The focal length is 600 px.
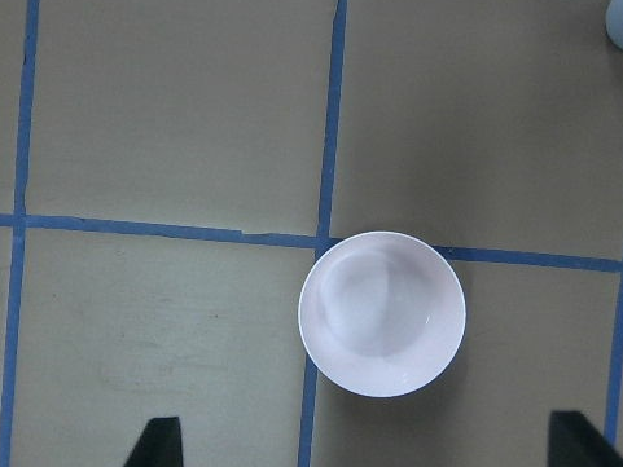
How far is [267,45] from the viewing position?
46.9cm

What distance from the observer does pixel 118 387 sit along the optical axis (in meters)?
0.490

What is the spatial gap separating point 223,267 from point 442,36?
0.251m

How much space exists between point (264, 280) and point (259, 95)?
0.483 feet

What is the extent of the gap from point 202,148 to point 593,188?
12.23 inches

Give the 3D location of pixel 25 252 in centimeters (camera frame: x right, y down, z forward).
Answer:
(-23.0, 1.5, 48.4)

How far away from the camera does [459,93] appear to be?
469mm

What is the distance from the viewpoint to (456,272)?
1.567 feet

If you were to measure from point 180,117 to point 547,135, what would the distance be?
0.950ft

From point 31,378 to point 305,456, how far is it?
23.0 centimetres

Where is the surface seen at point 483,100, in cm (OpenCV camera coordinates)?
(13.5, -10.5, 46.8)

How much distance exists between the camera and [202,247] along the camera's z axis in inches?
18.93

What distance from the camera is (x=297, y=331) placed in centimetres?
48.4

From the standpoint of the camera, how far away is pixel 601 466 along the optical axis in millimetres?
121

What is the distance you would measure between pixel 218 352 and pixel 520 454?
0.255m

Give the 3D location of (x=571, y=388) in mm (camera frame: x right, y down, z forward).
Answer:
(207, 124, 482)

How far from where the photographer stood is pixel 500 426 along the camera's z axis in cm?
48.5

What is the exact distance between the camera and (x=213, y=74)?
47.2 centimetres
